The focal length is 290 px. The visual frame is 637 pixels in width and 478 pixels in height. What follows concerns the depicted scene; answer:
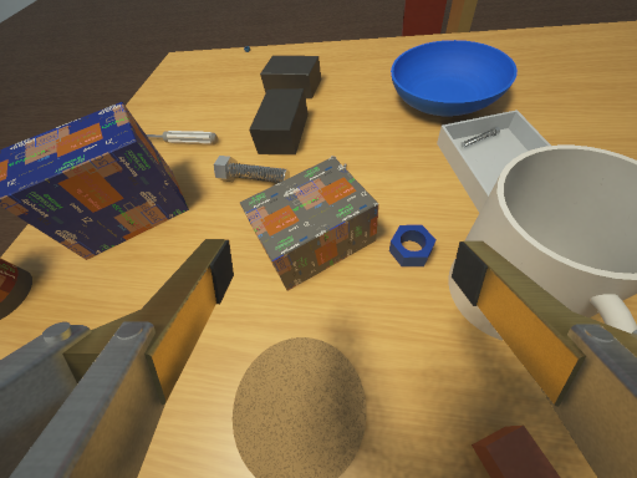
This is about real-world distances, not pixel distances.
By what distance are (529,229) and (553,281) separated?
100 millimetres

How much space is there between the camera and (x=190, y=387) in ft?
0.715

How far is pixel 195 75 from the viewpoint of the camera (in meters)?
0.485

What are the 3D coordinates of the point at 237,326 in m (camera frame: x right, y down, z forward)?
(-0.066, 0.071, 0.239)

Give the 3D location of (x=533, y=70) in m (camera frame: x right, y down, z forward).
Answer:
(0.279, -0.219, 0.382)

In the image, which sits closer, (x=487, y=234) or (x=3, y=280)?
(x=487, y=234)

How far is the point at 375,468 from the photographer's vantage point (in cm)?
17.9

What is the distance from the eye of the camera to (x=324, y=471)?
0.586 ft

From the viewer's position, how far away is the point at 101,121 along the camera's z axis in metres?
0.266

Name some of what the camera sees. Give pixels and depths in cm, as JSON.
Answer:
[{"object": "block", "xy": [513, 454], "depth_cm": 15.6}, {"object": "mug", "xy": [570, 222], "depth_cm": 19.9}, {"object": "box", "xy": [312, 220], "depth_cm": 22.2}, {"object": "tray", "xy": [487, 149], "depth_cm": 31.0}, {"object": "nut", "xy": [414, 237], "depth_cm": 25.7}, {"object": "coaster", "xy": [299, 411], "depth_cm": 19.7}]

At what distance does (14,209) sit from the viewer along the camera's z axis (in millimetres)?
232

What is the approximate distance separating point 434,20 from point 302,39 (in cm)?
100.8

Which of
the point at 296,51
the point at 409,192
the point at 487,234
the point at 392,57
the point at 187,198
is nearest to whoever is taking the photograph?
the point at 487,234

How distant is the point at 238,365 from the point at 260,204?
0.410ft

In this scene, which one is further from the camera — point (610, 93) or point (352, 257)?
point (610, 93)

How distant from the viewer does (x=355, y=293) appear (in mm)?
243

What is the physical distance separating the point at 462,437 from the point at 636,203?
0.548 ft

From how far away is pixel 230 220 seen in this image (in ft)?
0.992
